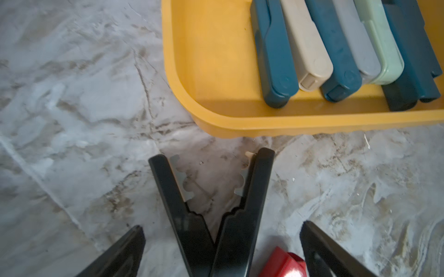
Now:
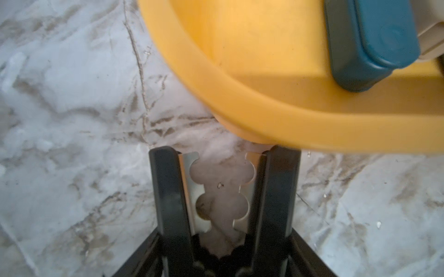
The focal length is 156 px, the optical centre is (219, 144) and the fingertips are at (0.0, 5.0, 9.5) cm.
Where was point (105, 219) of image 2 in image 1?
[127, 188]
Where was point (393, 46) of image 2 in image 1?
[285, 86]
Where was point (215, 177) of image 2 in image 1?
[198, 158]
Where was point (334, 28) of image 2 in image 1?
[261, 73]
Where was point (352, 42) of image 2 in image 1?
[268, 83]
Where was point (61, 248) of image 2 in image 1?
[97, 209]
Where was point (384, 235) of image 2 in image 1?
[297, 185]
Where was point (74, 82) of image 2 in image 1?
[101, 102]
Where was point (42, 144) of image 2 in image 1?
[80, 143]
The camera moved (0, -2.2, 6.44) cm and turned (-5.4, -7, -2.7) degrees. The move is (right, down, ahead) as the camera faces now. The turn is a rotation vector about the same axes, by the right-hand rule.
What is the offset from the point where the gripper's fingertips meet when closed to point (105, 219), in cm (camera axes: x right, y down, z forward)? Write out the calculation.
In image 1: (127, 188)
Lens distortion: small
Without the rotation = (127, 188) rotated by (5.4, 7, 2.7) degrees = (151, 167)
Shift in y = 167 − 219 = -52 px
Pixels from centre = 167 − 144 = 23 px
Depth = (focal length × move down − pixels from centre × move ahead) ÷ shift = (156 × (-2.2) − 23 × 6.44) ÷ (-52) = (-343.2 − 148.12) ÷ (-52) = -491.32 ÷ (-52) = 9.4 cm
Right of the camera ≈ -6.9 cm
Down from the camera ≈ 4.3 cm
Offset = (right, down, depth) − fingertips = (-6.9, 4.3, 9.4) − (0.0, 5.0, 9.5) = (-6.9, -0.7, -0.1) cm
Would the fingertips close on that exact spot? no
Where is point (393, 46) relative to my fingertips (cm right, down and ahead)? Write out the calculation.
In image 1: (285, 86)
Lens distortion: small
Without the rotation = (285, 86) rotated by (5.4, 7, 2.7) degrees = (316, 68)
Shift in x = 316 − 393 = -77 px
Pixels from centre = 316 − 219 = 97 px
Depth = (focal length × move right − pixels from centre × move ahead) ÷ shift = (156 × 0 − 97 × 6.44) ÷ (-77) = (0 − 624.68) ÷ (-77) = -624.68 ÷ (-77) = 8.1 cm
Right of the camera ≈ 9.1 cm
Down from the camera ≈ -4.8 cm
Offset = (right, down, depth) − fingertips = (9.1, -4.8, 8.1) − (0.0, 5.0, 9.5) = (9.1, -9.8, -1.4) cm
Would the fingertips close on that exact spot? no
